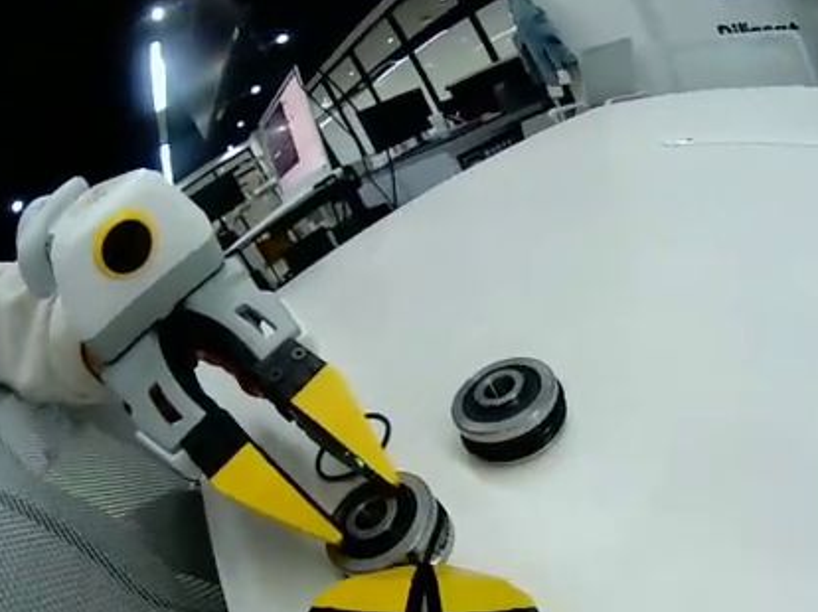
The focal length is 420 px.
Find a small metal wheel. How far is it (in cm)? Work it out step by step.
Pixel: (508, 409)
Endpoints: (461, 436), (562, 385)
Size in pixels = sqrt((562 - 461)^2 + (436 - 385)^2) = 113 px
Actual size: about 4.0 cm
Depth = focal length * actual size / size in pixels = 420 * 4.0 / 113 = 14.9 cm
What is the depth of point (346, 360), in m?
0.288
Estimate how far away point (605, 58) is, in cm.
163.8
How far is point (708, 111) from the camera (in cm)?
44.8
